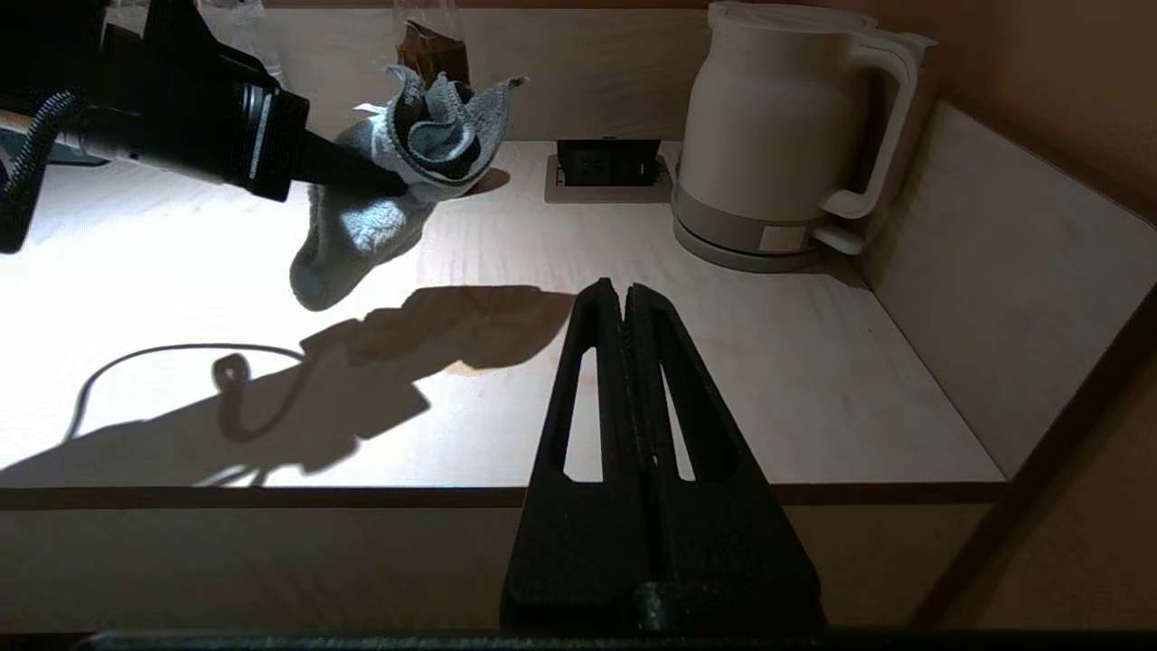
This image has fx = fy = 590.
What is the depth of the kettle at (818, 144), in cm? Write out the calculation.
Real span ~ 16.9 cm
Edge pixels: (687, 120), (906, 161)
Span in pixels = sqrt((906 - 687)**2 + (161 - 120)**2) = 223 px
Distance from the camera = focal length * real span / span in pixels = 590 * 16.9 / 223 = 44.7 cm
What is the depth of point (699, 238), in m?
0.511
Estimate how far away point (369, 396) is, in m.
0.383
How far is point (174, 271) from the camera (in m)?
0.493
